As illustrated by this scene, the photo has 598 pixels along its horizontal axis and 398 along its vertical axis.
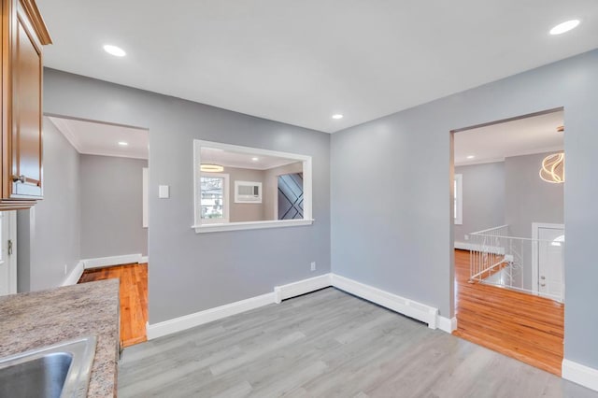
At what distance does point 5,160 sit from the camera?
3.06 ft

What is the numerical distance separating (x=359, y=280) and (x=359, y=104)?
2.46m

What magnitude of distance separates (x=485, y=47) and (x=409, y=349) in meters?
2.62

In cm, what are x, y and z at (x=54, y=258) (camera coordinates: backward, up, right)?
(-319, -77, -315)

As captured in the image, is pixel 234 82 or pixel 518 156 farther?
pixel 518 156

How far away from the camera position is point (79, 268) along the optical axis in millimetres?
4723

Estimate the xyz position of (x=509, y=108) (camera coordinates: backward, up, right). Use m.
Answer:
(-2.26, 0.82, 1.92)

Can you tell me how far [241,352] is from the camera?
2291 millimetres

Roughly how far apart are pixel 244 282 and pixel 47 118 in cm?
304

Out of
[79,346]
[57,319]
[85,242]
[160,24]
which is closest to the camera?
[79,346]

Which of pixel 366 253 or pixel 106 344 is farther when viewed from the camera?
pixel 366 253

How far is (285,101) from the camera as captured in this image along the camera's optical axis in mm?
2797

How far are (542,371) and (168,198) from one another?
3.73 meters

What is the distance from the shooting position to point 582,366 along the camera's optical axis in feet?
6.17

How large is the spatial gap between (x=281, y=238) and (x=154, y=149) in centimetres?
192

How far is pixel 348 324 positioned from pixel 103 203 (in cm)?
542

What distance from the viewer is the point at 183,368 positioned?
2078 millimetres

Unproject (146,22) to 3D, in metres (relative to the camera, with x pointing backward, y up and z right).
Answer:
(-1.58, 1.13, -0.98)

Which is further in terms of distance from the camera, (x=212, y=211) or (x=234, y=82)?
(x=212, y=211)

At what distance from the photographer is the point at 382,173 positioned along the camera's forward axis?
334 centimetres

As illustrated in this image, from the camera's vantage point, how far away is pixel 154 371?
2039mm

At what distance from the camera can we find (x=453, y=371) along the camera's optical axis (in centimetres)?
204

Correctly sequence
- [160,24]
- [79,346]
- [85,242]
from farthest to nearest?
[85,242] → [160,24] → [79,346]
